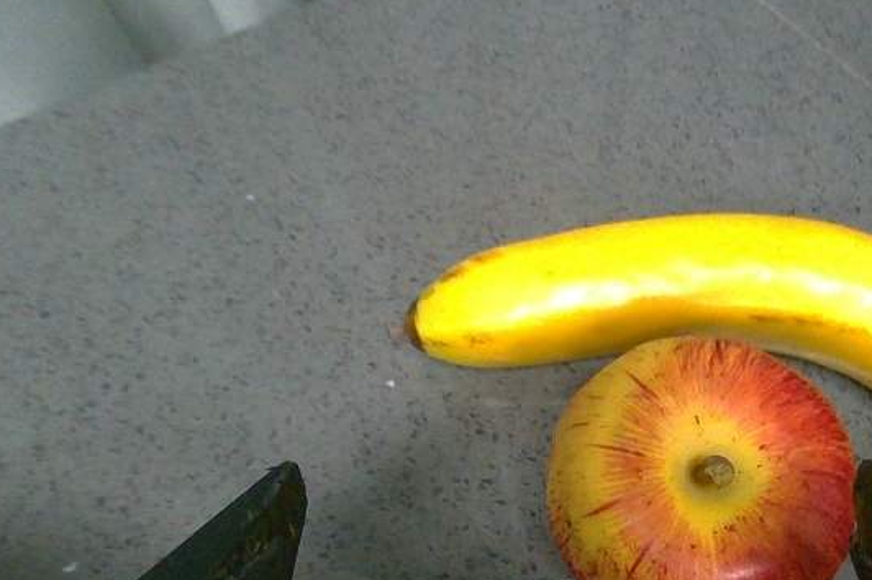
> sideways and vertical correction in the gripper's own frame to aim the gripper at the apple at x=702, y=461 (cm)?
The gripper should go 3.3 cm right and 2.4 cm down.
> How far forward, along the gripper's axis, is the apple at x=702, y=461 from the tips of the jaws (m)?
Roughly 0.031 m ahead of the tips.
